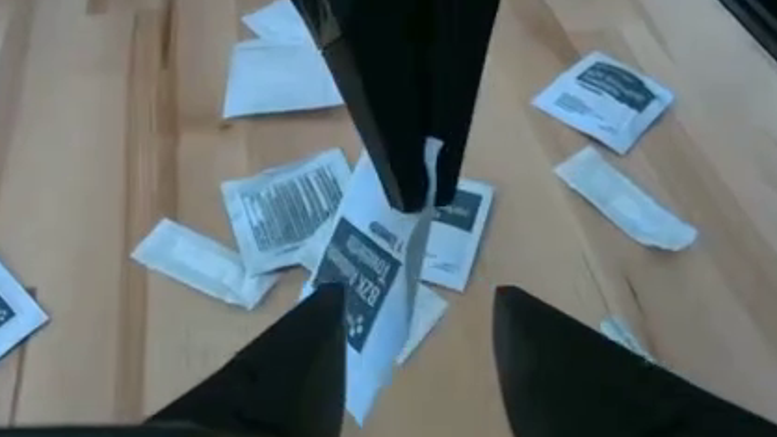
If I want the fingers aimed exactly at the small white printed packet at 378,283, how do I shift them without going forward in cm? Left: 0.8 centimeters, up: 0.1 centimeters
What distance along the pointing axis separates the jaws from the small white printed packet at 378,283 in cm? ~0.8 centimeters
